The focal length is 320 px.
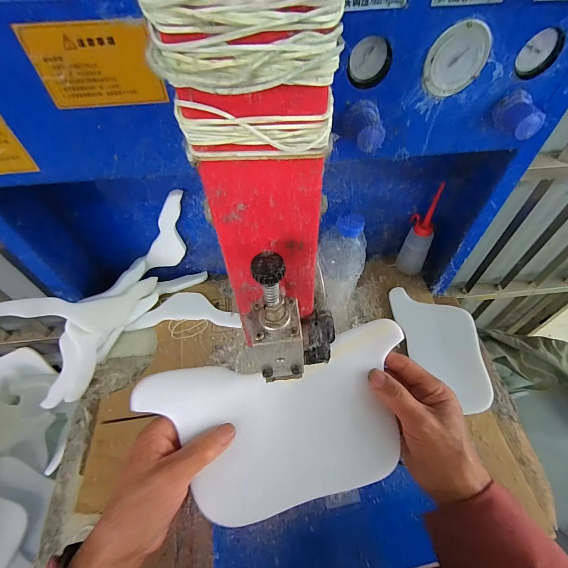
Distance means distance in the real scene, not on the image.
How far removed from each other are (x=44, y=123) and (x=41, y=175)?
0.202 ft

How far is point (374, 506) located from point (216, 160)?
463mm

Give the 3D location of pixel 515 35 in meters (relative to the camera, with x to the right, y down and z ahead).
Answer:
(0.207, -0.222, 0.286)

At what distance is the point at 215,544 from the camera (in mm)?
385

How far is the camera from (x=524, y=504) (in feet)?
1.309

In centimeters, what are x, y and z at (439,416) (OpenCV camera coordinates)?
(14.1, 12.0, 28.0)

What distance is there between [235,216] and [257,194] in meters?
0.018

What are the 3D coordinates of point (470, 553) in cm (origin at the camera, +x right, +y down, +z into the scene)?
(15.4, 22.3, 25.2)

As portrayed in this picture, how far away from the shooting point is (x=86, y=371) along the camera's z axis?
52.0 centimetres

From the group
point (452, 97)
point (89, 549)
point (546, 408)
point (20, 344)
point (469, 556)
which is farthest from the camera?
point (20, 344)

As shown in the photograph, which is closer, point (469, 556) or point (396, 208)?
point (469, 556)

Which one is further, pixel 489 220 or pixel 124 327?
pixel 124 327

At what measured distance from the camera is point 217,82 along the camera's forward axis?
106mm

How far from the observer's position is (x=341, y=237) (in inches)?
19.67

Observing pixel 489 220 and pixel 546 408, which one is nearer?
pixel 489 220

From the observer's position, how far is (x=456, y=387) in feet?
1.620

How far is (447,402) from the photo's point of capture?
285 mm

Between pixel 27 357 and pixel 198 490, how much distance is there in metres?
0.786

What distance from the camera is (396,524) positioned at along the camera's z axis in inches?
15.66

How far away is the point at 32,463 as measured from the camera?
24.41 inches

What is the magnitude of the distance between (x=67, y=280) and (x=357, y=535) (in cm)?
54.4

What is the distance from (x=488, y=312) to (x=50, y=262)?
1.192m

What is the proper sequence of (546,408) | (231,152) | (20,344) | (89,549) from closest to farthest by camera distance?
(231,152) < (89,549) < (546,408) < (20,344)
